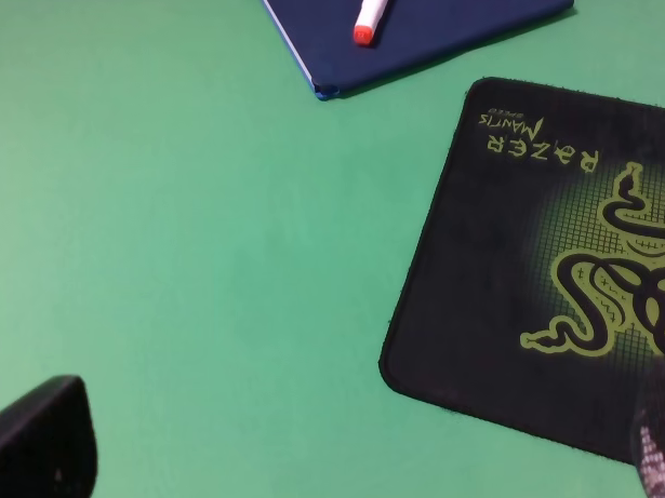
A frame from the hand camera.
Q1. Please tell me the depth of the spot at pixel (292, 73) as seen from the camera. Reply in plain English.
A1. In camera coordinates, the spot at pixel (292, 73) has a depth of 50.4 cm.

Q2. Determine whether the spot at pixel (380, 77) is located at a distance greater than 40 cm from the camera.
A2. yes

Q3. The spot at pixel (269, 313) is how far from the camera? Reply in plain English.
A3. The spot at pixel (269, 313) has a depth from the camera of 39.9 cm.

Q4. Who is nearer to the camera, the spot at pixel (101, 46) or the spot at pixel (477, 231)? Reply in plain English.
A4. Between the spot at pixel (477, 231) and the spot at pixel (101, 46), the nearer to the camera turns out to be the spot at pixel (477, 231).

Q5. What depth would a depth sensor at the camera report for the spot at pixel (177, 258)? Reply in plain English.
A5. The camera is separated from the spot at pixel (177, 258) by 42.4 cm.

